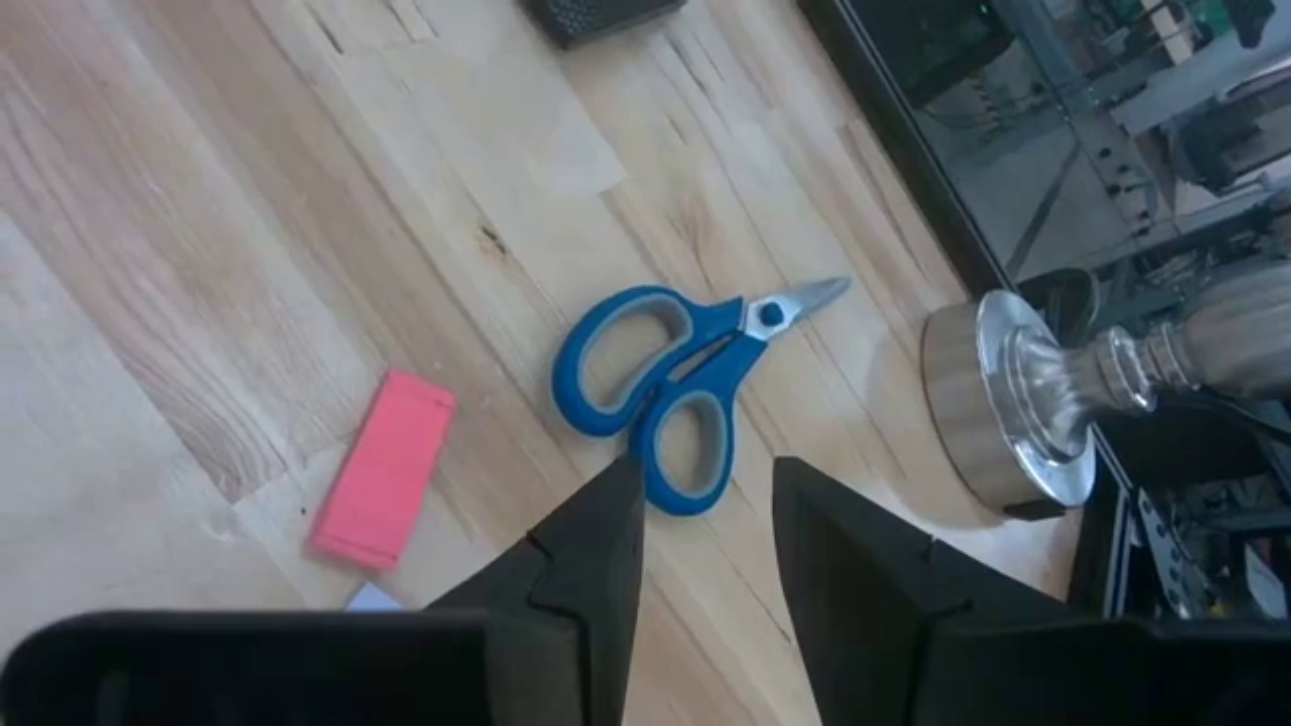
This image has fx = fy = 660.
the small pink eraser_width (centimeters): 2
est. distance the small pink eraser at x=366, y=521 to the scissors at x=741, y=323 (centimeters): 16
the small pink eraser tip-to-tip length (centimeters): 5
